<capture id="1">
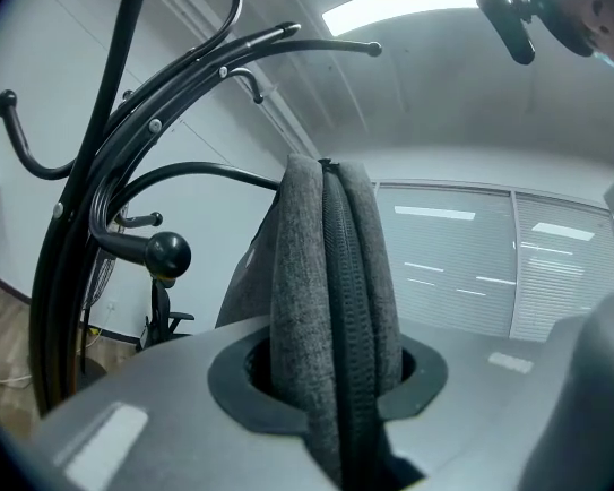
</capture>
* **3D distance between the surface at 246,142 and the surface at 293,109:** 0.8 m
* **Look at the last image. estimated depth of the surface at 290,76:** 1.4 m
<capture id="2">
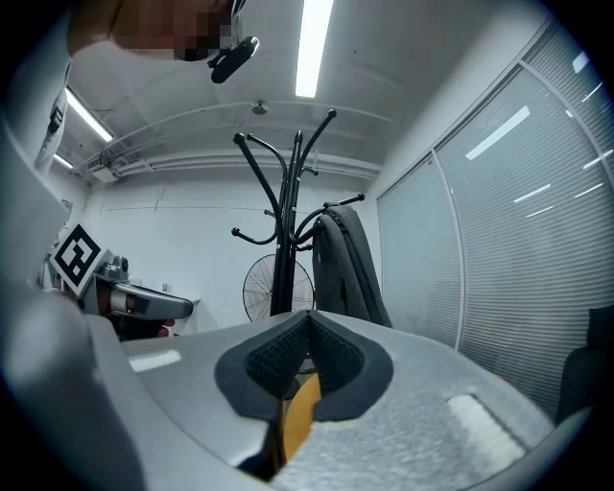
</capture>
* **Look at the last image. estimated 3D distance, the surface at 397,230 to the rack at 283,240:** 1.6 m
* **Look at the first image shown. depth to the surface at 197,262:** 1.5 m
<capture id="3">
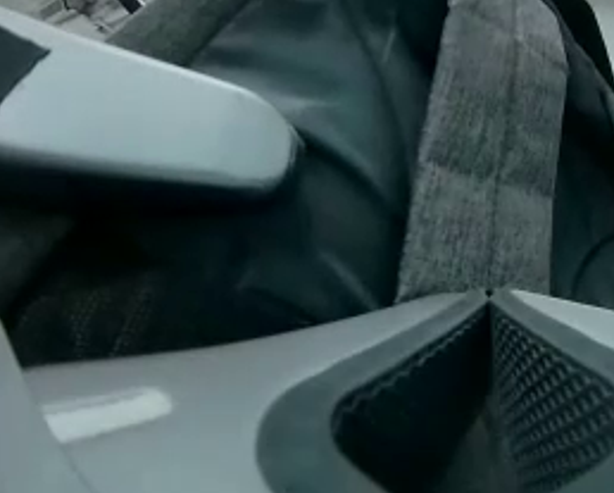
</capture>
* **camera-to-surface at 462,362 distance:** 0.1 m
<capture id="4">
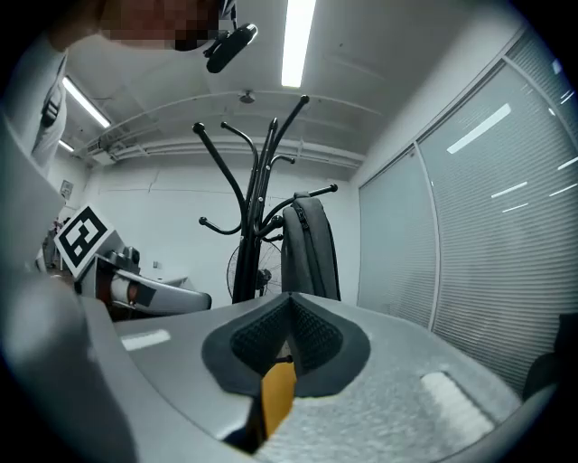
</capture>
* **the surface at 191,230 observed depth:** 1.7 m
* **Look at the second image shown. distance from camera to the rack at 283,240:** 0.3 m
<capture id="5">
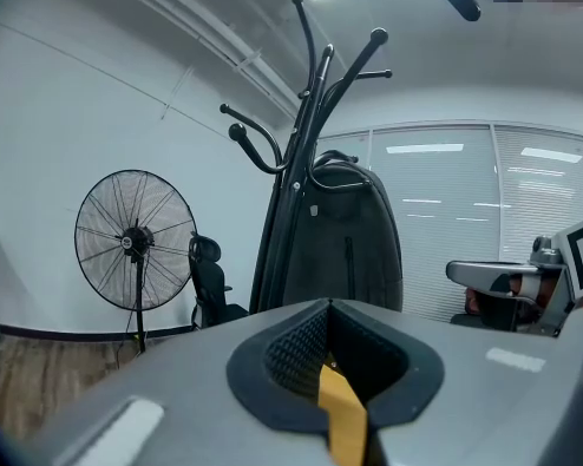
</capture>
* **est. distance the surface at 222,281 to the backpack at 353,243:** 1.0 m
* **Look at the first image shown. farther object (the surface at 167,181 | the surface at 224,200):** The surface at 224,200
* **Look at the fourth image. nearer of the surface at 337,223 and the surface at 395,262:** The surface at 395,262
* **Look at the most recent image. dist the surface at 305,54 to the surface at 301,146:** 2.4 m
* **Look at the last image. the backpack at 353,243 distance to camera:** 0.3 m
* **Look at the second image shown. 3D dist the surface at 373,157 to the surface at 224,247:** 2.5 m
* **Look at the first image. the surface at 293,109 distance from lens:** 1.8 m
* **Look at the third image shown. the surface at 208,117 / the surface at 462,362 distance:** 0.1 m
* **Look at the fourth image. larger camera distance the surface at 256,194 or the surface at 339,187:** The surface at 339,187
